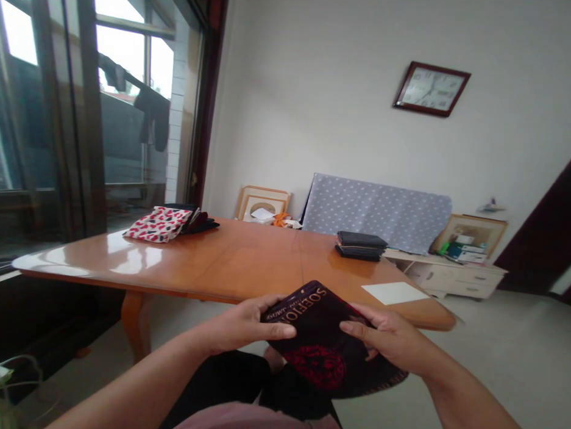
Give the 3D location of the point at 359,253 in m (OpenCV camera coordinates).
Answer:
(0.341, 0.239, 0.863)

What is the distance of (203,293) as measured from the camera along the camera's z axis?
0.49 metres

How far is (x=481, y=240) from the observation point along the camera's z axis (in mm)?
2143

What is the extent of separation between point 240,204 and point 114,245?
158.3 centimetres

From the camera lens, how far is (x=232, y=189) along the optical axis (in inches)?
77.79

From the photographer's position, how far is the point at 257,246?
870mm

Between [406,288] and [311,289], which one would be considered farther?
[406,288]

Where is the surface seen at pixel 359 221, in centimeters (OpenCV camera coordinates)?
(69.4, 9.6, 179.5)

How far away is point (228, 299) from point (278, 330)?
27.6 cm

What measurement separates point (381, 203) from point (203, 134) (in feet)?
5.43

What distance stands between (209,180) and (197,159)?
1.172 ft

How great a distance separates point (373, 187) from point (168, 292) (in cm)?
170.2

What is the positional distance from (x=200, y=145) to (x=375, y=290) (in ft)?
5.60

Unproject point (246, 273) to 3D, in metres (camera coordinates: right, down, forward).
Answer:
(-0.116, 0.241, 0.585)

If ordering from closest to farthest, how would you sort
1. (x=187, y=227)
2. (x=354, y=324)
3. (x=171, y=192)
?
(x=354, y=324) → (x=187, y=227) → (x=171, y=192)

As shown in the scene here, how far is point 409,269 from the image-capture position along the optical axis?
5.918 feet

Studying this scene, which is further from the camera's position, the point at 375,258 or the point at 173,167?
the point at 173,167

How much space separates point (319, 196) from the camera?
1.71m

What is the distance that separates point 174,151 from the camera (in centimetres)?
162.7

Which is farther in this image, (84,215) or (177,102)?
(177,102)

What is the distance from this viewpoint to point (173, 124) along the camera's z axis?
1.55 meters

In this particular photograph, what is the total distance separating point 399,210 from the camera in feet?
5.74

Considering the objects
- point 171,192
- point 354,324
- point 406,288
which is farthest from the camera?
point 171,192
